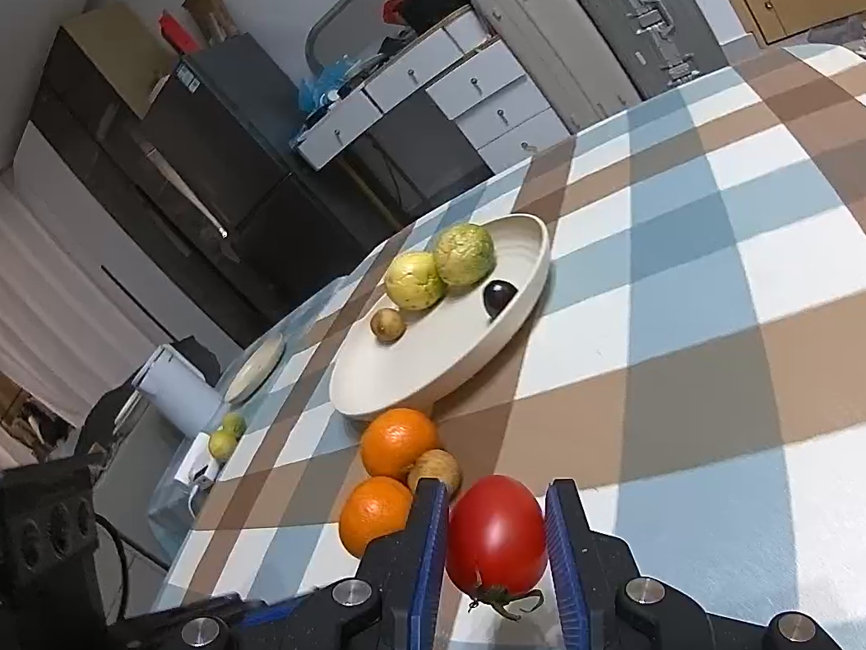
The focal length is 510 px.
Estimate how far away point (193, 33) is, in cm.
187.0
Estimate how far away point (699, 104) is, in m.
0.398
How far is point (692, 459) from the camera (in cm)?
17.6
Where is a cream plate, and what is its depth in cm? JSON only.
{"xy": [459, 322], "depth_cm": 36.8}
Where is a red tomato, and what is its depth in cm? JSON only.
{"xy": [495, 522], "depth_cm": 11.9}
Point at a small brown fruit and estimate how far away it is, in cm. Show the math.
Location: (436, 463)
Opposite edges: (411, 468), (460, 475)
Apparent size = sqrt((460 - 411)^2 + (475 - 468)^2) = 49 px
True size ≈ 2.4 cm
Depth = focal length * true size / apparent size = 510 * 2.4 / 49 = 25.0 cm
